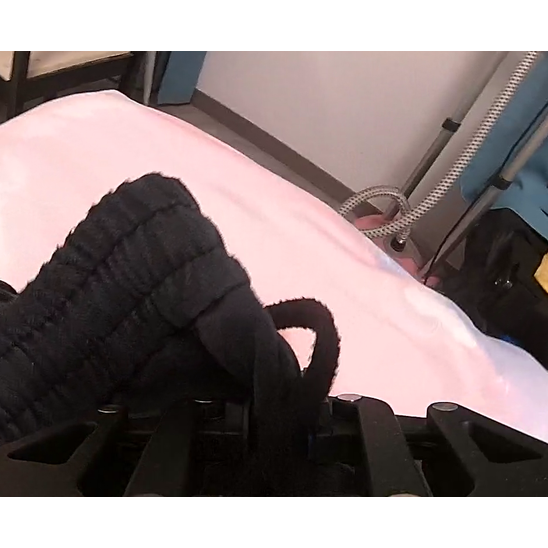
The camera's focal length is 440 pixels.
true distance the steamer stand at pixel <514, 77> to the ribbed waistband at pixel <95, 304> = 33.3 inches
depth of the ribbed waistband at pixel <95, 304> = 4.0 inches
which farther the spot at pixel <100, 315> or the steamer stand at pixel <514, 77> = the steamer stand at pixel <514, 77>
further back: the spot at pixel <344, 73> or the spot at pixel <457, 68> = the spot at pixel <344, 73>
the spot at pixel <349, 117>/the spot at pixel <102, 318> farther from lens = the spot at pixel <349, 117>
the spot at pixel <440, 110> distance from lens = 44.4 inches
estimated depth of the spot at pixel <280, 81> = 52.2 inches
